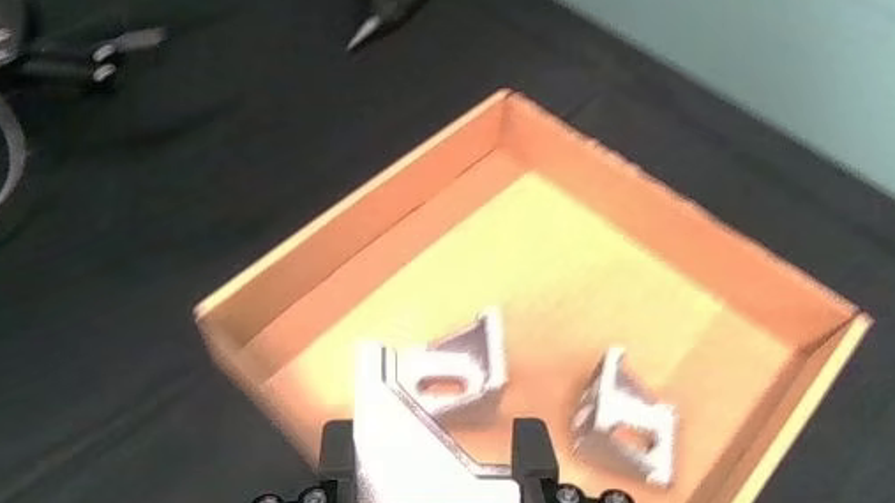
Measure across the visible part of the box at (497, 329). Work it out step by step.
Actual size ~ 20.2 cm
Endpoints: (320, 217), (755, 493)
Size in the image = sqrt((755 - 320)**2 + (493 - 217)**2) = 515 px
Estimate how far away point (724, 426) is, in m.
0.299
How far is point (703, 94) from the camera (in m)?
0.439
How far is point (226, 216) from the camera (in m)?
0.371
